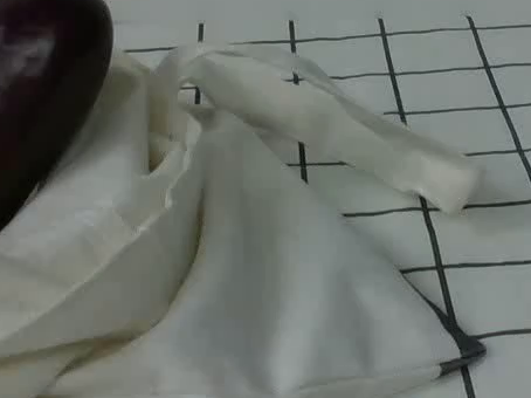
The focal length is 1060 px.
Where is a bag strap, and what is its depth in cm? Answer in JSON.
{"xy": [239, 73], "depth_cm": 48.3}
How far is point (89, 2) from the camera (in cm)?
35.8
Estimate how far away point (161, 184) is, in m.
0.35
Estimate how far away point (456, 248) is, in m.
0.43
